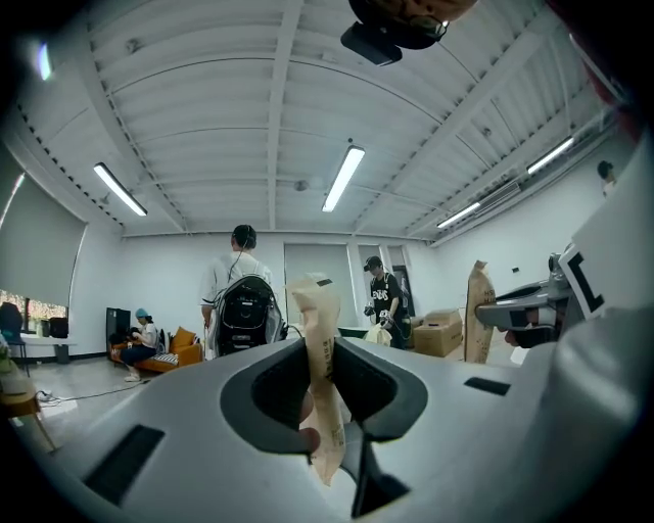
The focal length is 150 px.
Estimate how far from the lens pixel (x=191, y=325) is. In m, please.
It's roughly 2.177 meters from the lens.
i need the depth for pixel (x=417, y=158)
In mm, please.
Somewhere near 1712 millimeters.
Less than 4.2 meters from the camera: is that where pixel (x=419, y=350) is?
yep
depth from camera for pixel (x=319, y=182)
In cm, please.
Estimated at 183.2 centimeters.
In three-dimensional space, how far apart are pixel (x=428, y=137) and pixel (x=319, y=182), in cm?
Approximately 158.1 centimeters.
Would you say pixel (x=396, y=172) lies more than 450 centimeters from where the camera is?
nope
